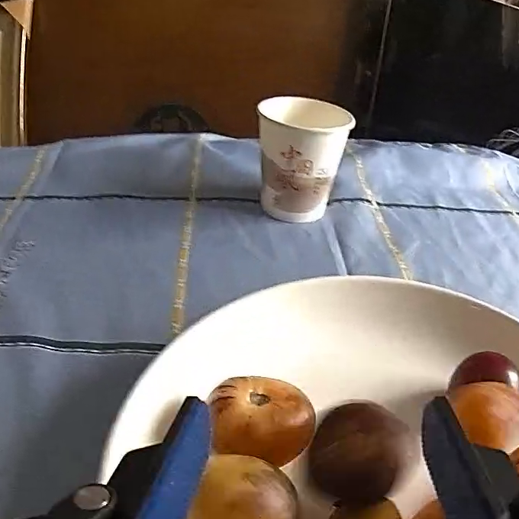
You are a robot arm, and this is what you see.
The white paper cup at x=303, y=134: how wide (cm)? 5.9
What depth does the camera see the white plate at x=388, y=341 at (cm)? 26.3
please estimate depth for the white paper cup at x=303, y=134
[cm] 31.6
